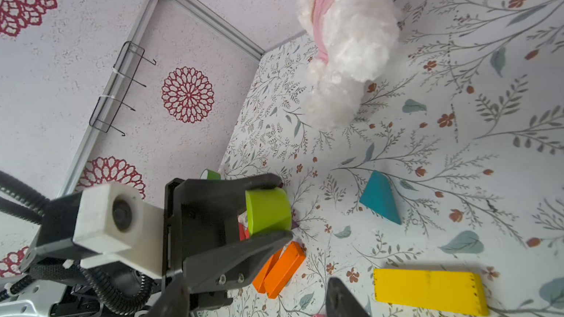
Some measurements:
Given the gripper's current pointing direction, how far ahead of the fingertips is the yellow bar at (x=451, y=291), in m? 0.077 meters
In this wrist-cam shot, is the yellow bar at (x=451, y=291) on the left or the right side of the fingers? Right
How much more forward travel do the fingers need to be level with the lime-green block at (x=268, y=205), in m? 0.078 meters
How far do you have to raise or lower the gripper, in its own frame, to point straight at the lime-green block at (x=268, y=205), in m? 0.021 meters down
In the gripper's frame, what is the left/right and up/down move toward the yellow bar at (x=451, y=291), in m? 0.166 meters right, 0.106 meters down
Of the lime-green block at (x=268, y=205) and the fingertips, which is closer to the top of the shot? The lime-green block at (x=268, y=205)
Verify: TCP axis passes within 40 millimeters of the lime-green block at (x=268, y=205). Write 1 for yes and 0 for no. 1
